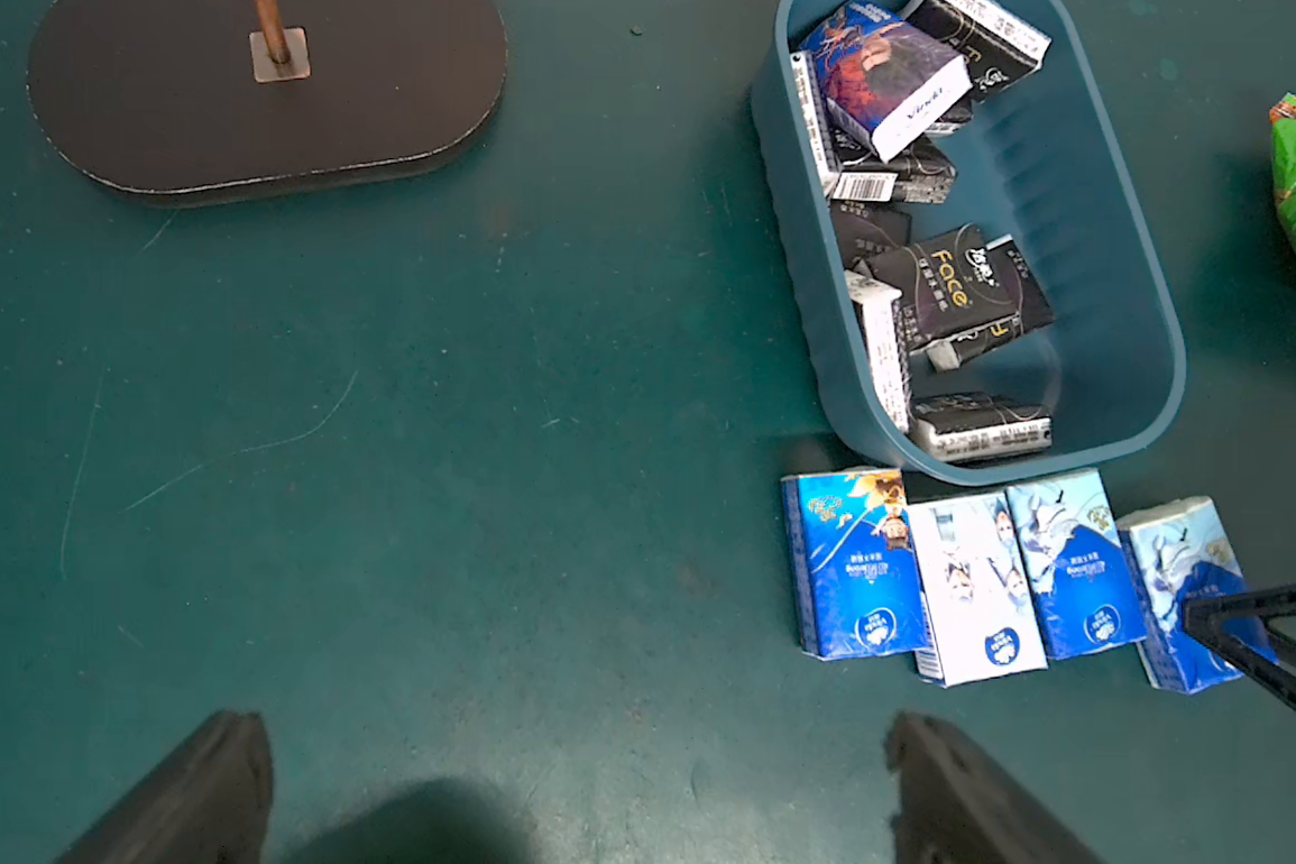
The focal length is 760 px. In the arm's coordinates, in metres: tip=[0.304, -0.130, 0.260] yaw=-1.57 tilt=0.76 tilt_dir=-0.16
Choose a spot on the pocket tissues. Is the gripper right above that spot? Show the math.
Pocket tissues: pixel (956, 290)
Spot straight below the gripper: (493, 627)
Offset right in the picture ≈ 0.204 m
Offset up in the picture ≈ 0.137 m
Picture right, in the arm's axes = (cos(yaw), sin(yaw)) = (cos(-1.57), sin(-1.57)) = (0.001, -1.000)
Picture up, in the arm's axes = (-sin(yaw), cos(yaw)) = (1.000, 0.001)
Move = offset right * picture right + offset up * picture up = 0.204 * (0.001, -1.000) + 0.137 * (1.000, 0.001) = (0.137, -0.204) m
Target = tip + move = (0.304, -0.130) + (0.137, -0.204) = (0.441, -0.334) m
Length of the move = sqrt(0.137^2 + (-0.204)^2) = 0.246 m
Lined up (within 0.02 m)? 0.246 >= 0.02, so no
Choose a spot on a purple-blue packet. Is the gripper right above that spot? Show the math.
Purple-blue packet: pixel (885, 76)
Spot straight below the gripper: (493, 627)
Offset right in the picture ≈ 0.163 m
Offset up in the picture ≈ 0.219 m
Picture right, in the arm's axes = (cos(yaw), sin(yaw)) = (cos(-1.57), sin(-1.57)) = (0.001, -1.000)
Picture up, in the arm's axes = (-sin(yaw), cos(yaw)) = (1.000, 0.001)
Move = offset right * picture right + offset up * picture up = 0.163 * (0.001, -1.000) + 0.219 * (1.000, 0.001) = (0.219, -0.163) m
Target = tip + move = (0.304, -0.130) + (0.219, -0.163) = (0.523, -0.293) m
Length of the move = sqrt(0.219^2 + (-0.163)^2) = 0.273 m
Lined up (within 0.02 m)? 0.273 >= 0.02, so no
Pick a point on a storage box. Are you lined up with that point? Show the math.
Storage box: pixel (1087, 240)
Spot straight below the gripper: (493, 627)
Offset right in the picture ≈ 0.278 m
Offset up in the picture ≈ 0.165 m
Picture right, in the arm's axes = (cos(yaw), sin(yaw)) = (cos(-1.57), sin(-1.57)) = (0.001, -1.000)
Picture up, in the arm's axes = (-sin(yaw), cos(yaw)) = (1.000, 0.001)
Move = offset right * picture right + offset up * picture up = 0.278 * (0.001, -1.000) + 0.165 * (1.000, 0.001) = (0.165, -0.278) m
Target = tip + move = (0.304, -0.130) + (0.165, -0.278) = (0.469, -0.408) m
Length of the move = sqrt(0.165^2 + (-0.278)^2) = 0.323 m
Lined up (within 0.02 m)? 0.323 >= 0.02, so no
